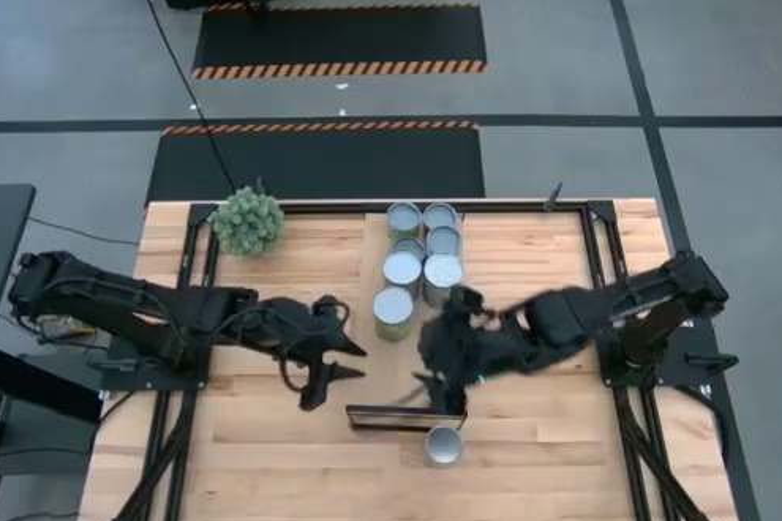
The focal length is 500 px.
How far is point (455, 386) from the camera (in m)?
0.684
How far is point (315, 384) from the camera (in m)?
0.720
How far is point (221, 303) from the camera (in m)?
0.693
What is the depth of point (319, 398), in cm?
71.0
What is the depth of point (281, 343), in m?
0.726
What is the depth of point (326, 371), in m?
0.747
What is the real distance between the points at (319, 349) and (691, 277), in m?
0.494
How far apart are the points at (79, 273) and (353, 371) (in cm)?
40.1
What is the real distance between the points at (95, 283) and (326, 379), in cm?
33.4
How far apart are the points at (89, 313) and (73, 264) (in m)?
0.133
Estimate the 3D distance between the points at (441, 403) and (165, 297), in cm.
39.9
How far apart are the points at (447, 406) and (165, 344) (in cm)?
52.8
